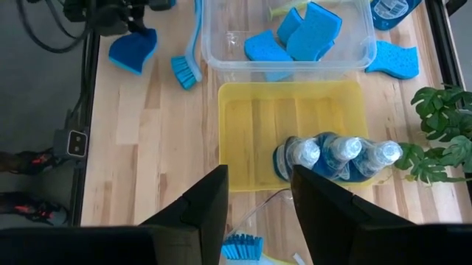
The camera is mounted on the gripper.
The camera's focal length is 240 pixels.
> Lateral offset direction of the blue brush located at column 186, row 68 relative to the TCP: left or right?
The answer is left.
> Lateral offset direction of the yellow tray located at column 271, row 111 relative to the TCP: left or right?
The answer is right.
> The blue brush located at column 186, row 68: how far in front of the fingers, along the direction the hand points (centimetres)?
Roughly 37.8 cm ahead of the tips.
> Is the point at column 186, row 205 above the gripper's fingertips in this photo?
No.
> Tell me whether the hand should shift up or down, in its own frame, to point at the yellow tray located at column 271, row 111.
It's down in the gripper's frame.
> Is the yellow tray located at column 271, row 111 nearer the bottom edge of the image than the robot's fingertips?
No.
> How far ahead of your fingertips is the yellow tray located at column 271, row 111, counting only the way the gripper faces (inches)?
14.3 in from the fingertips.
